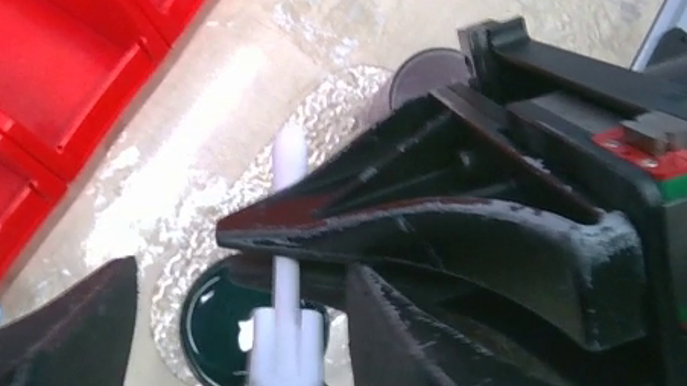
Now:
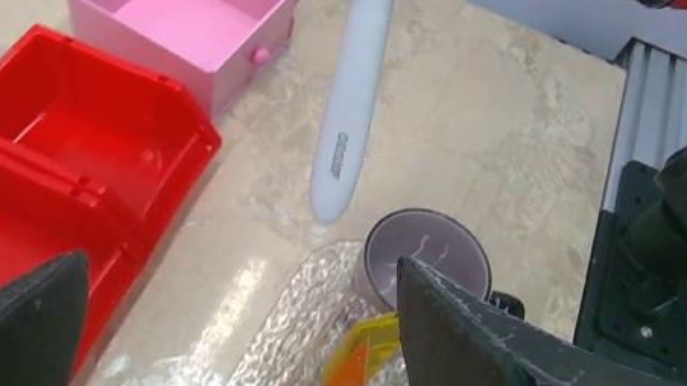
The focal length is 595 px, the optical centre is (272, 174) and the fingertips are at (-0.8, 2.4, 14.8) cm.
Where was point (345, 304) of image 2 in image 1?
[357, 131]
